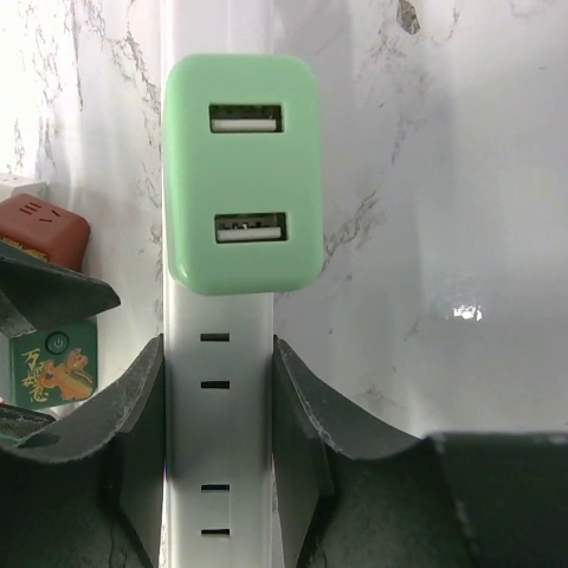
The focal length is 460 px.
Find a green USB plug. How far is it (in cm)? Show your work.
Pixel: (241, 113)
Opposite edges: (238, 54), (246, 292)
Span in the image = sqrt((246 - 238)^2 + (292 - 54)^2) = 238 px
Physical span ≈ 5.0 cm
Depth = focal length * physical span / span in the image = 460 * 5.0 / 238 = 9.7 cm
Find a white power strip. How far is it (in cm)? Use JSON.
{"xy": [220, 432], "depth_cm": 12.6}
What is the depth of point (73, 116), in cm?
33.6
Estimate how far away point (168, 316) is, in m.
0.12
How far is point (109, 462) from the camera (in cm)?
6.7
